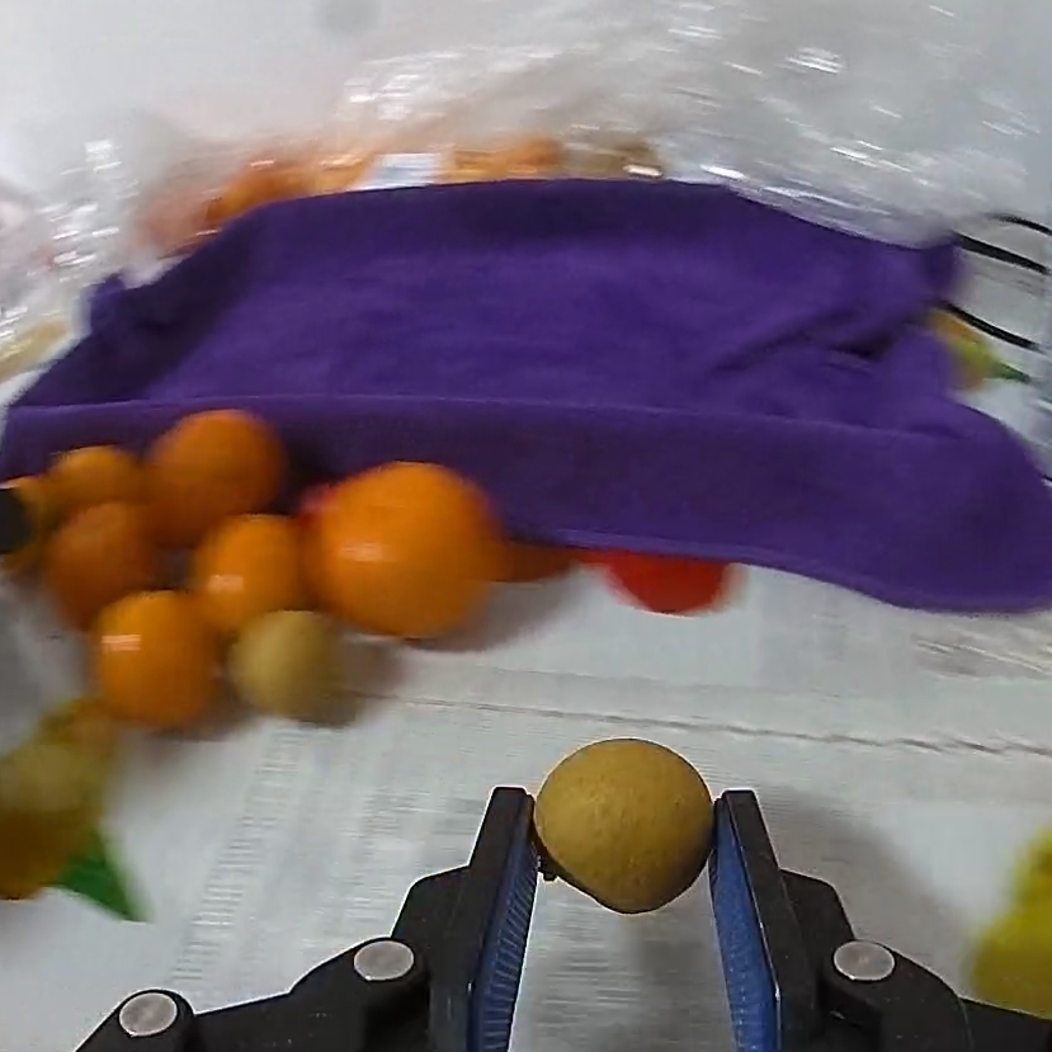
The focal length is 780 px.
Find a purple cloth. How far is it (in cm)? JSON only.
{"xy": [703, 371], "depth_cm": 25.6}
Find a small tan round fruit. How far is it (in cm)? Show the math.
Pixel: (624, 817)
Edges: (552, 770), (700, 869)
Size in the image = sqrt((700 - 552)^2 + (869 - 770)^2) = 178 px
Real size ≈ 2.6 cm
Depth = focal length * real size / size in the image = 780 * 2.6 / 178 = 11.4 cm
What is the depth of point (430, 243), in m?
0.348
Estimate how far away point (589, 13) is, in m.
0.367
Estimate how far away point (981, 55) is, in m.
0.245
